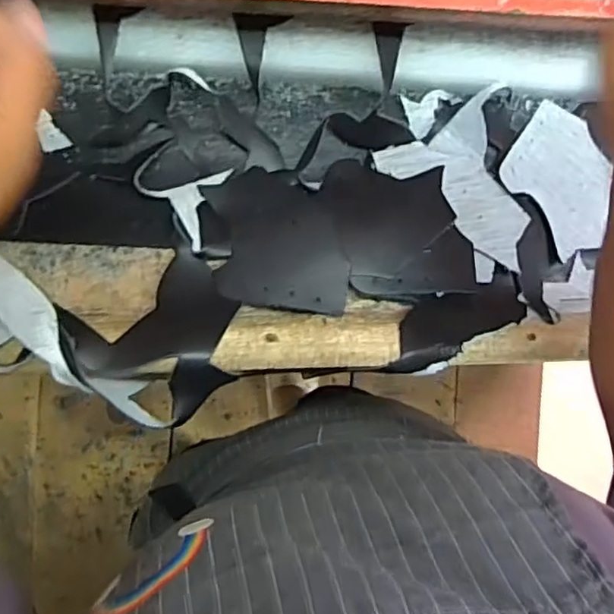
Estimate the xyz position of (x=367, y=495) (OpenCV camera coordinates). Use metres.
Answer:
(0.030, 0.091, 0.295)

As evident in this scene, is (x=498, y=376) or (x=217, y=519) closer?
(x=217, y=519)

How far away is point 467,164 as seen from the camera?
0.505 metres

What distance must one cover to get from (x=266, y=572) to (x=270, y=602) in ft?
0.050

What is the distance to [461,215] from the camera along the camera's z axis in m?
0.492

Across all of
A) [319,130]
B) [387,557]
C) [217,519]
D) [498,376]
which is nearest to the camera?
[387,557]

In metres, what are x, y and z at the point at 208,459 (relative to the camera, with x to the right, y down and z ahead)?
(-0.107, 0.166, 0.668)

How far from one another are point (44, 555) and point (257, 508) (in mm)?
1156

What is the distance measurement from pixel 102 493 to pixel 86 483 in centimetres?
3.7

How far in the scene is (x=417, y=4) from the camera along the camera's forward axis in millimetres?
425

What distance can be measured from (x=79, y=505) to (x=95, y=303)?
0.966 m

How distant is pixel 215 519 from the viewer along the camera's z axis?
293 mm

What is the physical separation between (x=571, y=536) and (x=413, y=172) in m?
0.323

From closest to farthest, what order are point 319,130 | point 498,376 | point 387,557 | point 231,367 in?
1. point 387,557
2. point 231,367
3. point 319,130
4. point 498,376

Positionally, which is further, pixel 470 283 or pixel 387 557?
pixel 470 283

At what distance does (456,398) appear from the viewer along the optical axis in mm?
1385

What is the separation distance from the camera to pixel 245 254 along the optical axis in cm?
46.4

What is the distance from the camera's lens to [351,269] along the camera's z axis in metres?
0.468

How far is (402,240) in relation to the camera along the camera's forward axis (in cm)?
48.1

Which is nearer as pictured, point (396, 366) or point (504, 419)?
point (396, 366)

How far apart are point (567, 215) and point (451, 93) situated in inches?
5.57

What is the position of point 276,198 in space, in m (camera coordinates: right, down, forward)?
(-0.024, -0.085, 0.477)

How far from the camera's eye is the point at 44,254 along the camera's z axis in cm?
46.5
